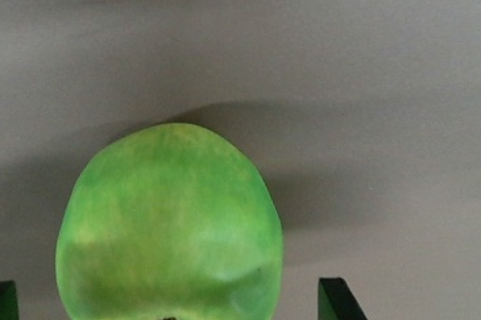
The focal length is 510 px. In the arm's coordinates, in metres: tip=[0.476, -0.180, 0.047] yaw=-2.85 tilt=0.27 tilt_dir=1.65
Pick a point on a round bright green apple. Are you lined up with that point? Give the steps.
Round bright green apple: at (169, 250)
Spot straight below the gripper: (168, 288)
Offset right in the image ≈ 0.001 m
Offset up in the image ≈ 0.022 m
Image right, in the arm's axes = (cos(yaw), sin(yaw)) = (cos(-2.85), sin(-2.85)) = (-0.958, -0.287)
Image up, in the arm's axes = (-sin(yaw), cos(yaw)) = (0.287, -0.958)
Move = offset right × image right + offset up × image up = 0.001 × (-0.958, -0.287) + 0.022 × (0.287, -0.958) = (0.005, -0.021) m
Goal = tip + move = (0.476, -0.180) + (0.005, -0.021) = (0.481, -0.201) m
Distance to move = √(0.005² + (-0.021)²) = 0.022 m
Lined up (within 0.02 m)? 0.022 ≥ 0.02, so no
